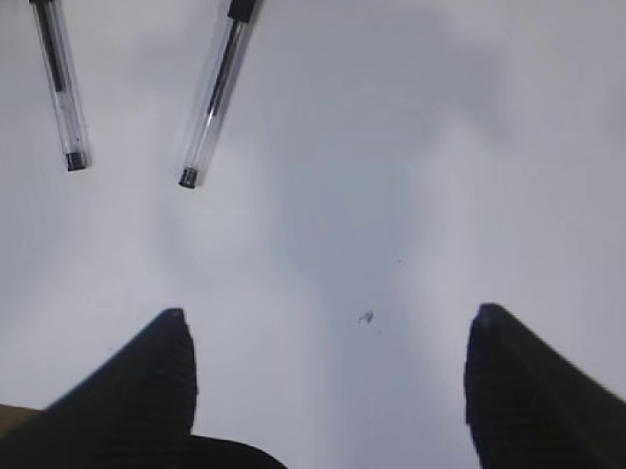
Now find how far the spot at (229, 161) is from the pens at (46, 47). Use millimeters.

106

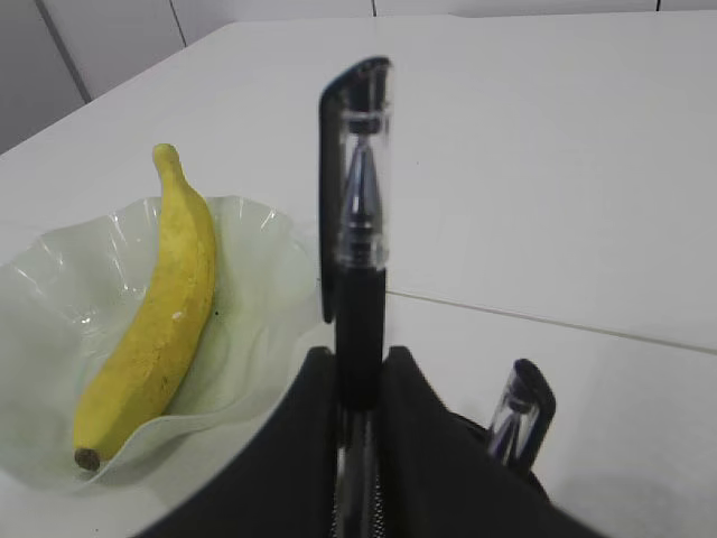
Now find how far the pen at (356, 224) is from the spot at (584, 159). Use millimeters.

407

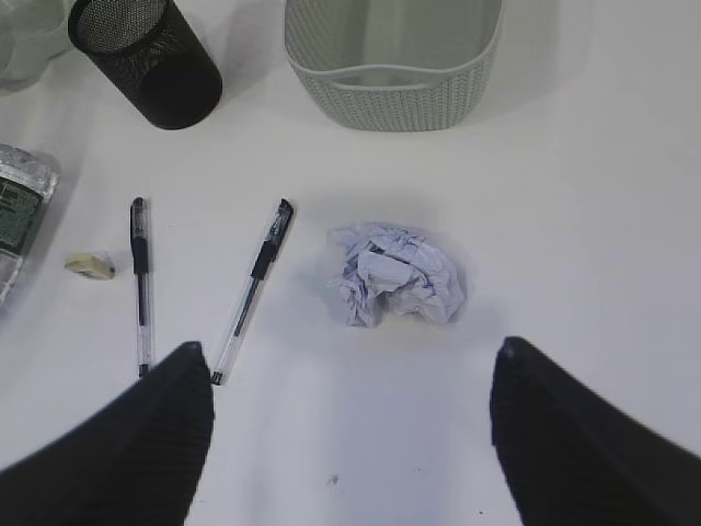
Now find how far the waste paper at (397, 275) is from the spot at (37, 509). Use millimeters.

298

